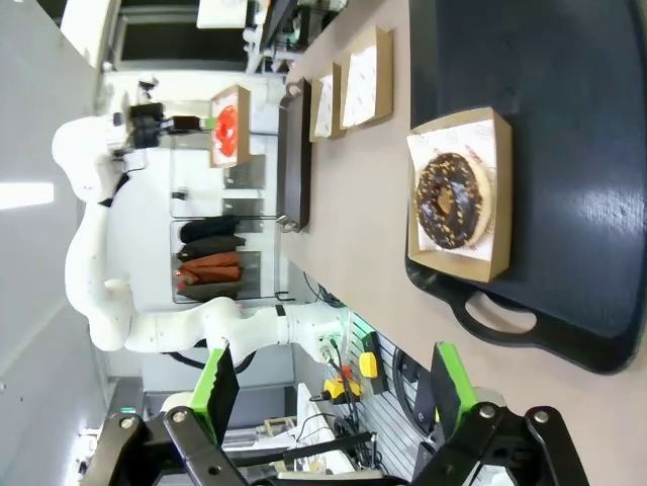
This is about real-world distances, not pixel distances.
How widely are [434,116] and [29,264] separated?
9.658 ft

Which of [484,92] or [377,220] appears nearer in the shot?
[484,92]

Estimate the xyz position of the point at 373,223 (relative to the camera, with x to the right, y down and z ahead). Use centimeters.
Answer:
(7.7, -4.3, 56.8)

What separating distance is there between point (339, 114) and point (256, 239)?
380.8 centimetres

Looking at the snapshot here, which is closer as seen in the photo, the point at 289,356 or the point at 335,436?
the point at 335,436

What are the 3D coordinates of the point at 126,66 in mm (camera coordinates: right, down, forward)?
(-2445, -2282, 3668)

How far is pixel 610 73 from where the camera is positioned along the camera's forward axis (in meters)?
0.180

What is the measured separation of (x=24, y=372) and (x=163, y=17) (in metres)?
4.274

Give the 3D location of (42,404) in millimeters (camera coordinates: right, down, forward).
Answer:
(-2133, 1161, 2006)

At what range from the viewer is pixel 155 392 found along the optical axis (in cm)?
393.7

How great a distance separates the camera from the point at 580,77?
206mm

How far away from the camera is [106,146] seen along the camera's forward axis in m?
0.595

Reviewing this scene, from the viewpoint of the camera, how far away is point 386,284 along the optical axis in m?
0.532

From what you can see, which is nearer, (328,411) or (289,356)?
(328,411)

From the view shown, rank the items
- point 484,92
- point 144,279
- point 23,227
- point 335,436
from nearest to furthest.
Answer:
point 484,92 < point 335,436 < point 23,227 < point 144,279

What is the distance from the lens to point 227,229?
4.138 m

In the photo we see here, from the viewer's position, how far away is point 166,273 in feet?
13.167

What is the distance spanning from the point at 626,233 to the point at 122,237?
4408 millimetres

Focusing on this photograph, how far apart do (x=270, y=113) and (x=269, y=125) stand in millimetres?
143

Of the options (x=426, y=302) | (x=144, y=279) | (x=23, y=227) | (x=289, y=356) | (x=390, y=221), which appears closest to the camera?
(x=426, y=302)

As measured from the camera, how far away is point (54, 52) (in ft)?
7.063

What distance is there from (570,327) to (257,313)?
88.2 cm

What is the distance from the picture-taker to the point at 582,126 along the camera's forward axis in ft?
0.701
